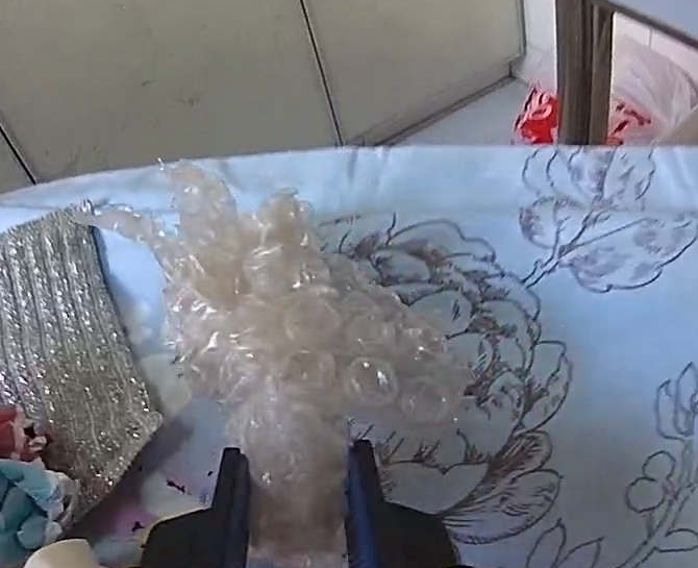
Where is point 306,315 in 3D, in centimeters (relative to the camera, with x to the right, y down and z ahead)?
(-0.8, 0.6, 12.8)

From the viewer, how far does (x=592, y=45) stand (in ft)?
1.207

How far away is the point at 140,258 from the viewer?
229 millimetres

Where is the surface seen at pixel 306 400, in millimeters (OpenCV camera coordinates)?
(-8, 22, 119)

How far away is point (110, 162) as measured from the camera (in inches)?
29.20

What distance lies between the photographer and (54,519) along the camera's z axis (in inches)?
5.31

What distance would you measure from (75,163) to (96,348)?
1.956ft

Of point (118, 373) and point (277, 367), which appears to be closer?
point (277, 367)

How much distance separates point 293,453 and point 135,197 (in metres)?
0.163

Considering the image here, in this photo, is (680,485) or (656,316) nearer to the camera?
(680,485)

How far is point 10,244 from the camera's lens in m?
0.229

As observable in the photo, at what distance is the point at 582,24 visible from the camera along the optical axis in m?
0.358

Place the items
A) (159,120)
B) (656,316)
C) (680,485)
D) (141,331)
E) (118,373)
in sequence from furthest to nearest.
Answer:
1. (159,120)
2. (141,331)
3. (118,373)
4. (656,316)
5. (680,485)

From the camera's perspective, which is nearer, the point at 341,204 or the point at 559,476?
the point at 559,476

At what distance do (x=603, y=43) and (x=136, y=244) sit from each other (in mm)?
307

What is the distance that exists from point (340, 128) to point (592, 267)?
0.771 meters

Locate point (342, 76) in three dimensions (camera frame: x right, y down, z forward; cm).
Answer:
(-0.6, -28.6, 85.7)

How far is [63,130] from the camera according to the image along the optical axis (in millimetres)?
680

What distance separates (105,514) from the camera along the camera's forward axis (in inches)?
6.72

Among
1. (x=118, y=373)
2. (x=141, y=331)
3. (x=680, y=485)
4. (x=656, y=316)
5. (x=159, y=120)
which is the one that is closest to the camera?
(x=680, y=485)

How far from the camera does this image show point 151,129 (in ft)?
2.456

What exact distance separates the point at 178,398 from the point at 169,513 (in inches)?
1.51

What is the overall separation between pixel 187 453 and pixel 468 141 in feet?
2.874
